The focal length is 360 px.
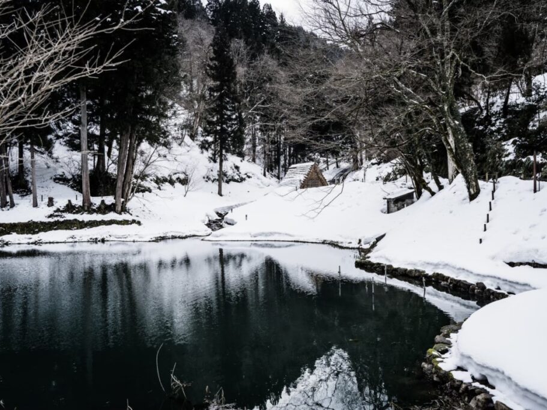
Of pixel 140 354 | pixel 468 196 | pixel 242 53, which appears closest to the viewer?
pixel 140 354

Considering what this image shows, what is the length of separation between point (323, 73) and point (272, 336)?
9.88 meters

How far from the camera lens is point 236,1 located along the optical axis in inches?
2222

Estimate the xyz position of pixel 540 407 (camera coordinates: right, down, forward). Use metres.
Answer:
(3.57, 2.71, 4.73)

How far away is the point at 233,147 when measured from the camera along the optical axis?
38973 millimetres

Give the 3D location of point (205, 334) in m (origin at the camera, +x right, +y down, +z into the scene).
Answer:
(-1.74, 3.34, 9.21)

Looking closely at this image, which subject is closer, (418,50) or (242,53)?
(418,50)

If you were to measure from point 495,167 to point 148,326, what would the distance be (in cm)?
1892

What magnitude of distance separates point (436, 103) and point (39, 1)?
18891 millimetres

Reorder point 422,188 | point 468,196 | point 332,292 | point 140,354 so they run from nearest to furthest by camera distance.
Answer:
point 140,354 < point 332,292 < point 468,196 < point 422,188

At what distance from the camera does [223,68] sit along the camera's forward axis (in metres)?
37.6

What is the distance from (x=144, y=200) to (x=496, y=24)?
88.0 ft

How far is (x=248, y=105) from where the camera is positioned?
45.2m

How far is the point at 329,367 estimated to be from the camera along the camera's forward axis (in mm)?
7543

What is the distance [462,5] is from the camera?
13597 millimetres

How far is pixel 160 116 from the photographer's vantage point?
24.9 metres

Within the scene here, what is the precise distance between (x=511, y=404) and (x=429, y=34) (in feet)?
38.3

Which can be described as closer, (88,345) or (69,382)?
(69,382)

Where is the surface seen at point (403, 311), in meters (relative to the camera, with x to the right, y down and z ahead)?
(3.90, 3.19, 10.61)

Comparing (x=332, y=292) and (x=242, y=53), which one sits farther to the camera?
(x=242, y=53)

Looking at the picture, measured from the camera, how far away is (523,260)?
10657 mm

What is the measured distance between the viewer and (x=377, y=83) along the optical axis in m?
15.3

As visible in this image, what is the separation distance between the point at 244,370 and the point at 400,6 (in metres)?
14.2
